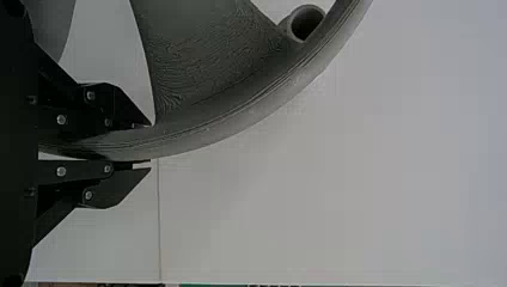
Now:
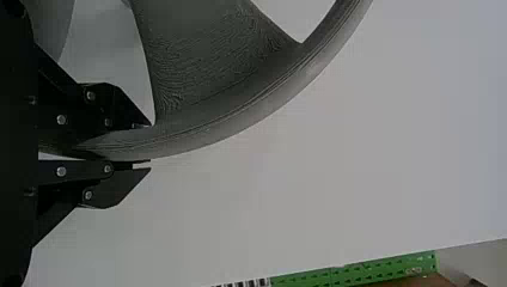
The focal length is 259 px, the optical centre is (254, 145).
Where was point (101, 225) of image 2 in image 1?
[223, 222]
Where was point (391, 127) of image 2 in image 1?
[466, 178]
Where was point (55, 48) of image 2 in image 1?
on the gripper
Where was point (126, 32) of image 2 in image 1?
hidden
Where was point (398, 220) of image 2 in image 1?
[465, 256]
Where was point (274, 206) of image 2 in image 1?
[360, 228]
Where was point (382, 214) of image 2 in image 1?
[450, 249]
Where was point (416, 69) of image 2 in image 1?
[493, 134]
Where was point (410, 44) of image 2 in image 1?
[489, 113]
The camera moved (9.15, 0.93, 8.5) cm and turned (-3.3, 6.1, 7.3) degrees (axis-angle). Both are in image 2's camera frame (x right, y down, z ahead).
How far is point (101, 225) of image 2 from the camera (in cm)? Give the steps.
Match in image 1: (223, 222)
Lens distortion: small
Corrected for the turn = (223, 222) rotated by (3.3, -6.1, -7.3) degrees = (205, 212)
Parallax in x = 205 - 101 = 104 px
Pixels from centre = 205 - 254 = -49 px
Depth = (focal length * move right - pixels from centre * move ahead) / parallax = (259 * 9.15 - (-49) * 8.5) / 104 = (2369.85 - (-416.5)) / 104 = 2786.35 / 104 = 26.8 cm
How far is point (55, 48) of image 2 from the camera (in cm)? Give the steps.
Match in image 1: it moves with the camera, so can't triangulate
Estimated depth: about 14.6 cm
